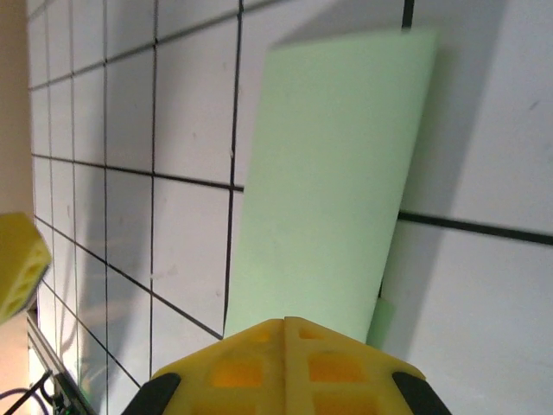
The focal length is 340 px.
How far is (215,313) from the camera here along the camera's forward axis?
0.23m

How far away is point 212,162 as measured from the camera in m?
0.22

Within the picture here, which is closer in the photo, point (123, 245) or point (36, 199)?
point (123, 245)

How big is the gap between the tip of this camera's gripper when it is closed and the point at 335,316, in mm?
75

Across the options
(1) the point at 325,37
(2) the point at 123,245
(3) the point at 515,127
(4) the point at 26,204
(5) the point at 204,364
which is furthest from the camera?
(4) the point at 26,204

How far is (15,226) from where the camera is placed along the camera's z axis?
15.6cm

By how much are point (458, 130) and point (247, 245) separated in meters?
0.12

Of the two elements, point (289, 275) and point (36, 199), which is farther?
point (36, 199)

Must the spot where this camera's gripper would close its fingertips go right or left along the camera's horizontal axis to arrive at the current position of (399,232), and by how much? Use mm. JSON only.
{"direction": "right", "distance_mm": 48}

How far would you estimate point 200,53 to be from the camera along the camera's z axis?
0.724 feet

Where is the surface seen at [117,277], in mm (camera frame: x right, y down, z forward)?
(-159, 67, 339)

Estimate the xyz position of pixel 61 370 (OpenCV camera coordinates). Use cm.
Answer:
(-32.3, 23.9, 50.8)

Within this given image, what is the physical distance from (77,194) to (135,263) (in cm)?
16.2

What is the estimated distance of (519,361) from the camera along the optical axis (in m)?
0.11

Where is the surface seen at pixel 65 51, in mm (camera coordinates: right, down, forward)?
(-252, -191, 404)

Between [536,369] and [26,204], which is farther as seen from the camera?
[26,204]

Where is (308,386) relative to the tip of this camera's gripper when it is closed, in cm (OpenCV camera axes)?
(0.4, -0.4, -3.3)

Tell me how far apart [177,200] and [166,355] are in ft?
0.43

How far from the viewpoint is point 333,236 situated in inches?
6.27

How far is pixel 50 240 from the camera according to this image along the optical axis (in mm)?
504

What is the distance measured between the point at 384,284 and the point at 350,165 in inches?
2.09

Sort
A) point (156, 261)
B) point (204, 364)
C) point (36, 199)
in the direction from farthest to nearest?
point (36, 199) > point (156, 261) > point (204, 364)

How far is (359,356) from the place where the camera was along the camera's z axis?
0.227 feet

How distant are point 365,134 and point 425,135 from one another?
25 millimetres

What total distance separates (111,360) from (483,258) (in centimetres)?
37.9

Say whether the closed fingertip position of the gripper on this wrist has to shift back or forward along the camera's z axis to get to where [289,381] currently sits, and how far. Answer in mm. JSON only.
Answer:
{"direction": "back", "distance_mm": 32}

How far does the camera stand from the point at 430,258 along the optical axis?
0.424 ft
